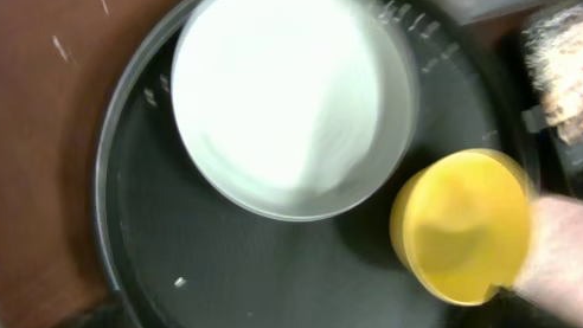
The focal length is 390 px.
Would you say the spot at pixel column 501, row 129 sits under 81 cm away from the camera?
yep
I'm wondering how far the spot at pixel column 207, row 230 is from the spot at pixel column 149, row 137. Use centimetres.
8.0 cm
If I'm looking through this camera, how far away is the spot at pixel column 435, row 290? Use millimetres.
280 mm
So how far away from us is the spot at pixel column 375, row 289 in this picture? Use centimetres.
32.3 cm
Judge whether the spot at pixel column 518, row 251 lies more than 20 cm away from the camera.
yep
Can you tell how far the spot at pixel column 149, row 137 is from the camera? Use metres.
0.287 m
